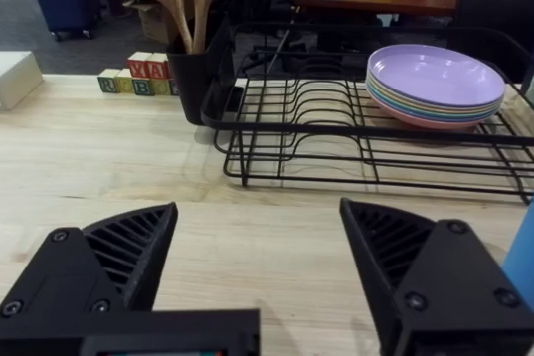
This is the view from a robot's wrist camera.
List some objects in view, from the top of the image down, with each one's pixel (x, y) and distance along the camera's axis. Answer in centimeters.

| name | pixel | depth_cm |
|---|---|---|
| wooden spoon | [199, 39] | 44.6 |
| wooden letter block | [137, 62] | 56.8 |
| wooden letter block | [156, 63] | 56.4 |
| black utensil holder | [193, 74] | 41.7 |
| purple plate | [437, 76] | 53.8 |
| wooden letter block | [107, 81] | 59.5 |
| wooden letter block | [124, 81] | 59.3 |
| wooden letter block | [141, 87] | 59.2 |
| wooden letter block | [160, 87] | 58.9 |

